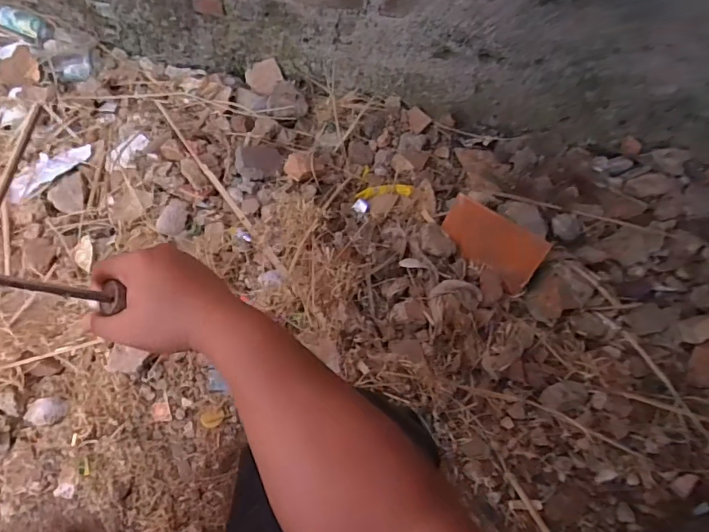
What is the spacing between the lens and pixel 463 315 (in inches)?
35.89

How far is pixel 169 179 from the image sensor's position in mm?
1039

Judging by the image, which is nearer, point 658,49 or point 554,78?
point 658,49

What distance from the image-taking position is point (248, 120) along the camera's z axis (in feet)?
3.756

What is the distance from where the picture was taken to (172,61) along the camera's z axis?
1.247m

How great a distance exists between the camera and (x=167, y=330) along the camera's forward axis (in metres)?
0.391

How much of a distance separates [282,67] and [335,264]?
1.947 feet

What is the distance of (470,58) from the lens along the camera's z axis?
1.145 m

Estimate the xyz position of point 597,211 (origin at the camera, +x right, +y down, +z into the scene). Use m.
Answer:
(0.567, -0.128, 1.154)

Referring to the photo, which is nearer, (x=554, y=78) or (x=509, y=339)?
(x=509, y=339)

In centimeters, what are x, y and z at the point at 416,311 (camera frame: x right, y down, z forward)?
(11.3, 8.3, 89.8)

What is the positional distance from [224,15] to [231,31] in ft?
0.131

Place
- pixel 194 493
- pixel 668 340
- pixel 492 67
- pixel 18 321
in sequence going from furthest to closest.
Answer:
pixel 492 67, pixel 668 340, pixel 18 321, pixel 194 493

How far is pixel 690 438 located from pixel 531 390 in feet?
0.982

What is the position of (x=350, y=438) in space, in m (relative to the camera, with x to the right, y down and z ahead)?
(-0.003, 0.121, 0.348)

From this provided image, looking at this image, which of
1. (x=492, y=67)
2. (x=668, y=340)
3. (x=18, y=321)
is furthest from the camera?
(x=492, y=67)

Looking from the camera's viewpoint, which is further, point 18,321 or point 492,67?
point 492,67

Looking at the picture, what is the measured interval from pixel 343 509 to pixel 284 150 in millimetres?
903

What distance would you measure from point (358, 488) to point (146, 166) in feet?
3.006

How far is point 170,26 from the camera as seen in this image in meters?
1.177

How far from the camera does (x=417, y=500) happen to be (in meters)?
0.330

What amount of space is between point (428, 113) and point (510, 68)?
8.39 inches

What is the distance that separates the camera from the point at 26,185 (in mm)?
1017
